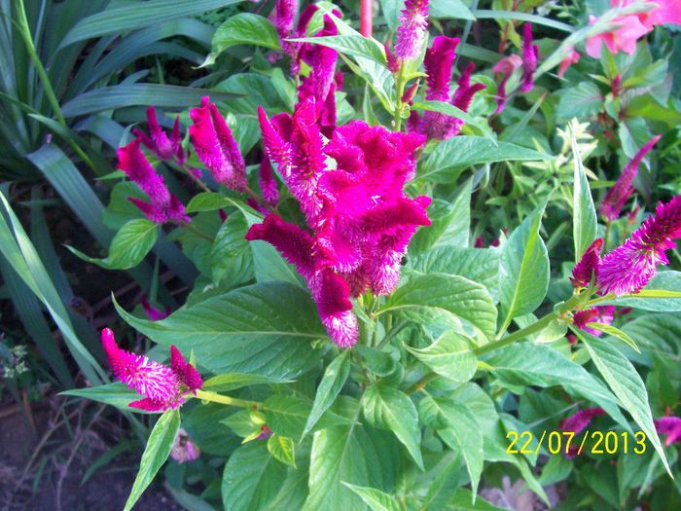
<question>depth check: the flower spike at (x=152, y=376) vs the green stem at (x=227, y=400), which is farther</question>
<answer>green stem</answer>
<question>Next, the distance between the flower spike at (x=152, y=376) and the green stem at (x=227, y=400). Use millimetres.</question>
<answer>83</answer>
<question>Can you tell how far the green leaf at (x=244, y=331) is from the camera? Use millimetres.</question>
<answer>515</answer>
<question>how far the spot at (x=451, y=345) from the green leaf at (x=244, y=331)
Use millimetres.</question>
<answer>118</answer>
